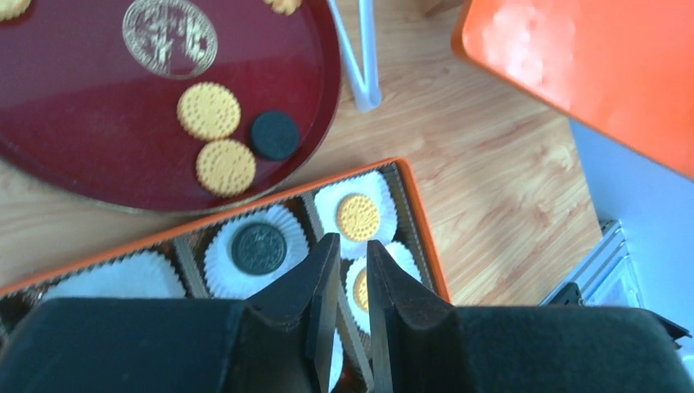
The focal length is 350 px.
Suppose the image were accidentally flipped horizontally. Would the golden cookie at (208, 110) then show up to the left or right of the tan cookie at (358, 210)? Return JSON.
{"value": "right"}
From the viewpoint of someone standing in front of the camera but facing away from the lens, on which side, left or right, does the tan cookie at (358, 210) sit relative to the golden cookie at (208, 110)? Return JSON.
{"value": "right"}
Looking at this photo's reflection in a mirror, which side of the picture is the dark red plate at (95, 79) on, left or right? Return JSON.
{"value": "right"}
